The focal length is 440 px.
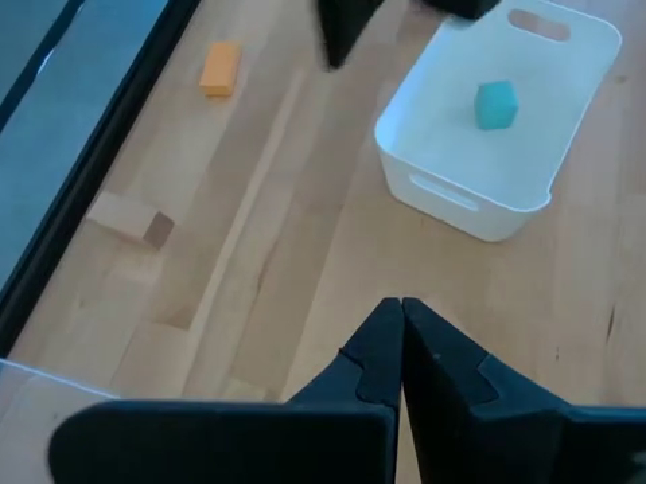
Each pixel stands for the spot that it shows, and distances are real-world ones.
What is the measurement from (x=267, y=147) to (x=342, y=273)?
0.16 meters

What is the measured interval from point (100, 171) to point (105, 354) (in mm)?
187

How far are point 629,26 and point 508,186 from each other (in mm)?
256

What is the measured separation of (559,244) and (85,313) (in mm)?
420

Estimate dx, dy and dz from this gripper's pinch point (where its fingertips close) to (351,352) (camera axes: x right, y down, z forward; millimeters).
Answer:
(-14, -1, -33)

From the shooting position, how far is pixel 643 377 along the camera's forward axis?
31.2 centimetres

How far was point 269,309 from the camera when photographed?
1.236 feet

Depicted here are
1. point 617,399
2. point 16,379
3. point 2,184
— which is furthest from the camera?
point 2,184

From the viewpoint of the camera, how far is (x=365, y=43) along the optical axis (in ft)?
1.57

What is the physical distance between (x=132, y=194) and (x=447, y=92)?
33.0 centimetres

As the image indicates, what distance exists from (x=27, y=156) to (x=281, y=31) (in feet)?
4.82

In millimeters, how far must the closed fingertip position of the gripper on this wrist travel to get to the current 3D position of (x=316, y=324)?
263

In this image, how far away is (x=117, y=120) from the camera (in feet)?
1.54

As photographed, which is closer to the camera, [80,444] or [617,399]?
[80,444]

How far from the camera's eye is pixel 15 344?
397mm

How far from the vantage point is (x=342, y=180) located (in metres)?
0.42

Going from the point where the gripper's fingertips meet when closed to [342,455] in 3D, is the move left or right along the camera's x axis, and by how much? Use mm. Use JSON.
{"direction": "left", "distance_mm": 18}

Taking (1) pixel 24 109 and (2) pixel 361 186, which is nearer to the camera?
(2) pixel 361 186

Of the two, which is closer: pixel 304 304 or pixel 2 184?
pixel 304 304

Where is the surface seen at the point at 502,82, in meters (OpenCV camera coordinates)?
(0.169, -0.150, 0.396)

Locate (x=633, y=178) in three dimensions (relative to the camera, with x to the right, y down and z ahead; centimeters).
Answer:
(28.5, -5.9, 37.6)

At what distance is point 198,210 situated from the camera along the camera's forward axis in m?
0.42

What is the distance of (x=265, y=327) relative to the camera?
0.37 meters

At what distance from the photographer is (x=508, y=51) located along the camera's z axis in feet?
1.38

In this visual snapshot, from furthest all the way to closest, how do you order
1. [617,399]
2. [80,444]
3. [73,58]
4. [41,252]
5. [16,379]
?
[73,58]
[41,252]
[16,379]
[617,399]
[80,444]

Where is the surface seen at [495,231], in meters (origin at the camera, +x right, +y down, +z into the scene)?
(0.144, -0.008, 0.351)

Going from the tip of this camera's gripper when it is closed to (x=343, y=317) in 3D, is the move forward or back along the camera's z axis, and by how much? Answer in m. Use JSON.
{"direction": "forward", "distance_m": 0.256}
